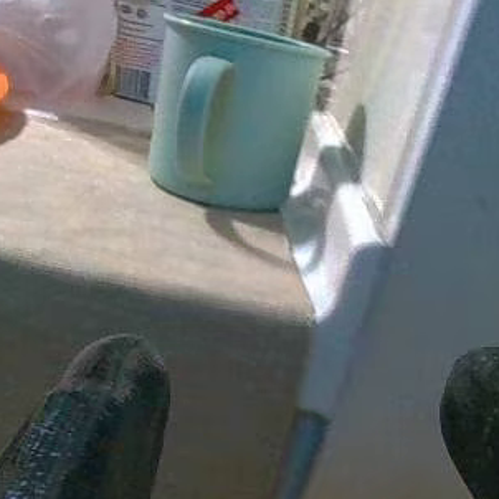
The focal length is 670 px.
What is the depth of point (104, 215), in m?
0.286
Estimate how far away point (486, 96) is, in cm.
19.1
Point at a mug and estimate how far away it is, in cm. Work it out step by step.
Position in the image: (222, 111)
Edge pixels: (154, 100), (304, 134)
Size in pixels = √((304 − 154)² + (134 − 100)²) = 154 px
True size ≈ 7.4 cm
Depth = focal length × true size ÷ size in pixels = 670 × 7.4 ÷ 154 = 32.2 cm
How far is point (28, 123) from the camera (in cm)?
39.8
